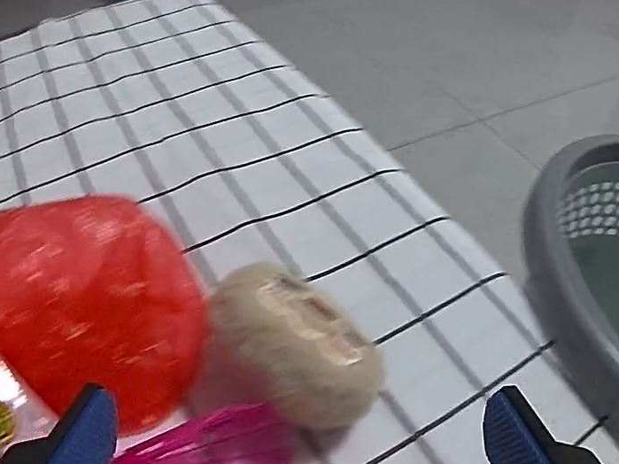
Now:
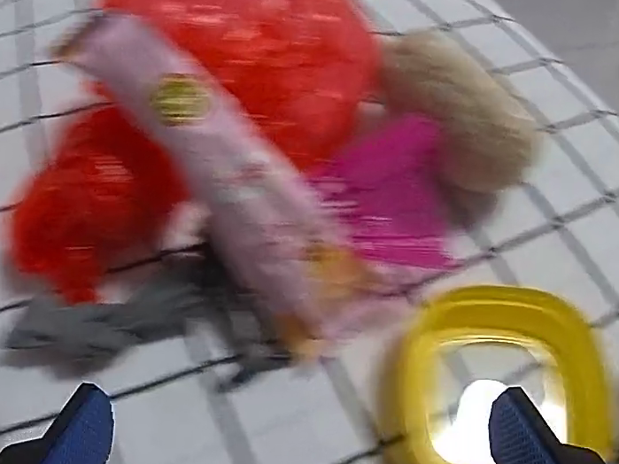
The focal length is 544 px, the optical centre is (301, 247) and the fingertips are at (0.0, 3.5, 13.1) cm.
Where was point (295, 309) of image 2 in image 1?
out of view
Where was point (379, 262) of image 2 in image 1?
out of view
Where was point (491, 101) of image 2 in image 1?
[308, 358]
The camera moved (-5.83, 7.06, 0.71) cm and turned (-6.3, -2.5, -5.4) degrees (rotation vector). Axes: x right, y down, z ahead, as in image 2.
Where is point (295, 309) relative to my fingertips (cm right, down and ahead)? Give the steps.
Same point in image 1: out of view, so can't triangulate
Depth ≈ 16.6 cm
Right of the camera = (x - centre x) × depth / focal length = (295 - 301) × 16.6 / 544 = -0.2 cm
Down from the camera = (y - centre y) × depth / focal length = (309 - 247) × 16.6 / 544 = 1.9 cm
From the fingertips = (right, down, depth) - fingertips = (-0.2, 1.9, 16.6) - (0.0, 3.5, 13.1) = (-0.2, -1.6, 3.5) cm
Between the fingers? no
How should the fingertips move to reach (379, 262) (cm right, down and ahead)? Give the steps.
Same point in image 1: out of view, so can't triangulate
Depth ≈ 17.8 cm
Right of the camera = (x - centre x) × depth / focal length = (379 - 301) × 17.8 / 544 = 2.6 cm
Down from the camera = (y - centre y) × depth / focal length = (262 - 247) × 17.8 / 544 = 0.5 cm
From the fingertips = (right, down, depth) - fingertips = (2.6, 0.5, 17.8) - (0.0, 3.5, 13.1) = (2.6, -3.0, 4.7) cm
Between the fingers? no
